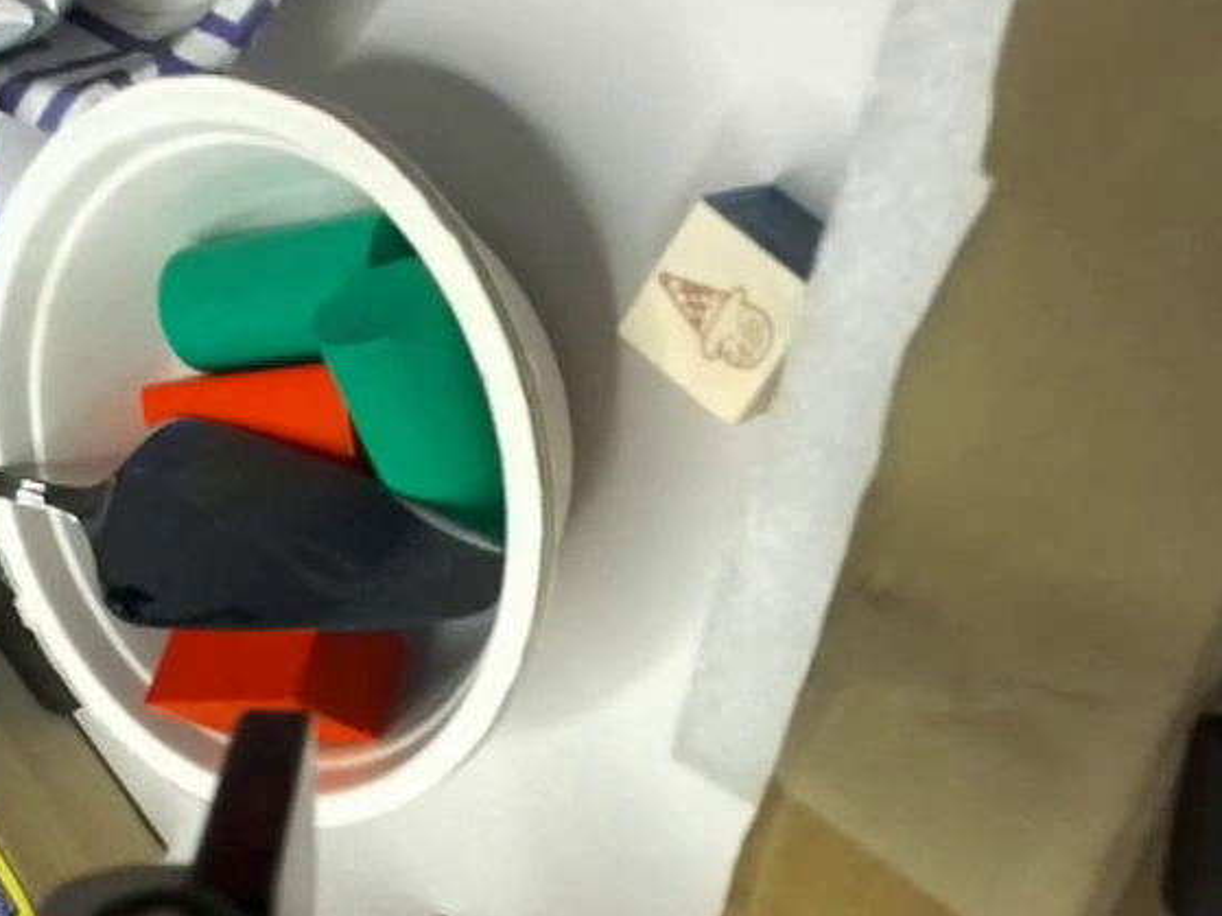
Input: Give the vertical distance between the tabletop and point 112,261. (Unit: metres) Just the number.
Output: 0.041
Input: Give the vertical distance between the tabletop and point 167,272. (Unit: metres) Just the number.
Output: 0.036
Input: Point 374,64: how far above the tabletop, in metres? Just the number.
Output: 0.000
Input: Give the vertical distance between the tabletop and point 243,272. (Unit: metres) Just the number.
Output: 0.034
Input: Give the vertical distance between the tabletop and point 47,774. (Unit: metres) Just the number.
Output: 0.020
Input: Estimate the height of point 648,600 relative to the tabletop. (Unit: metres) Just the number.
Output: 0.000
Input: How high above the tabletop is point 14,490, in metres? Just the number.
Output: 0.063
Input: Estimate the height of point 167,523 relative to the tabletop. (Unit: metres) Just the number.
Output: 0.057
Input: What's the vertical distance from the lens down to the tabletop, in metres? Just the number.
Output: 0.296
